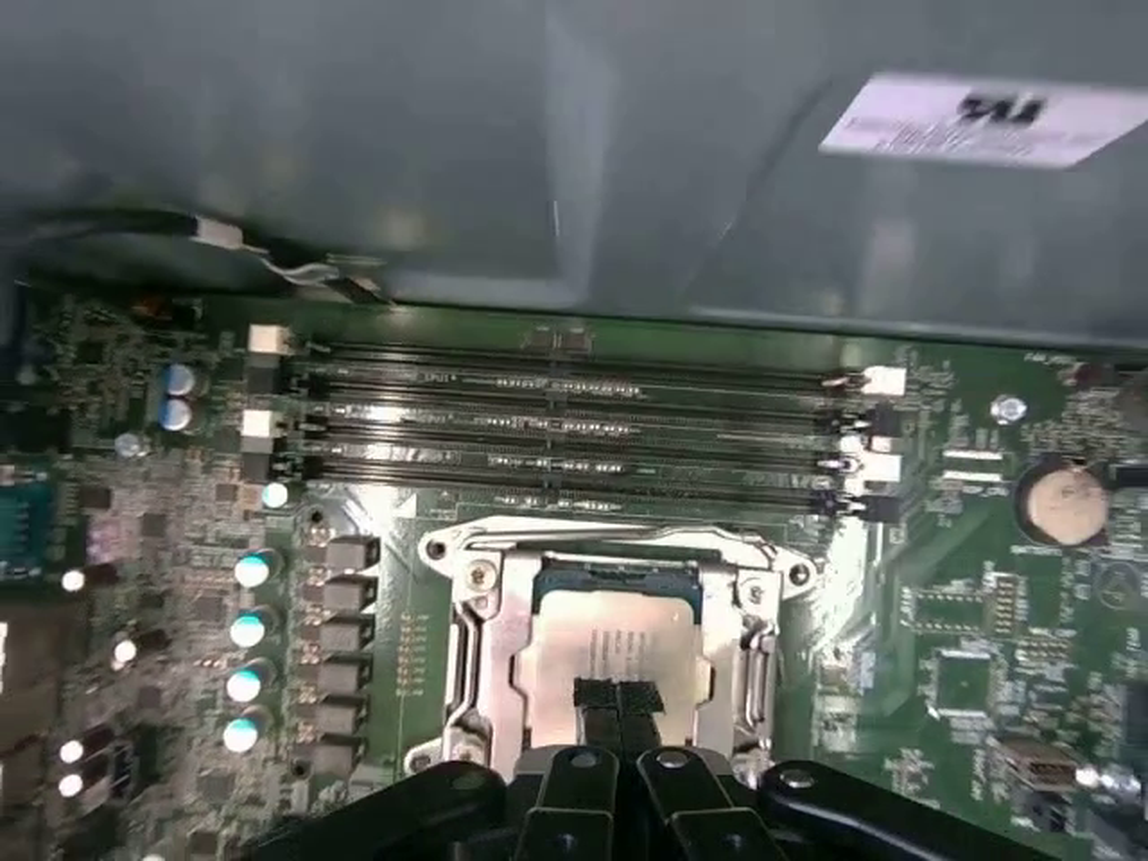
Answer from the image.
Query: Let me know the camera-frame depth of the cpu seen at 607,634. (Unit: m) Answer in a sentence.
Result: The distance from the camera to the cpu seen at 607,634 is 0.18 m.
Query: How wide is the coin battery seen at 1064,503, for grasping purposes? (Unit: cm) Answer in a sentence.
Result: The physical width of the coin battery seen at 1064,503 comes out to 2 cm.
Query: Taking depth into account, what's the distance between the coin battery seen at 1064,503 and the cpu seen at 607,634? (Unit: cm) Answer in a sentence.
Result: The Euclidean distance from the coin battery seen at 1064,503 to the cpu seen at 607,634 measures 12 cm.
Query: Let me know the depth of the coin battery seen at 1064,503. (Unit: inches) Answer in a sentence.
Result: The coin battery seen at 1064,503 sits 7 in from the camera.
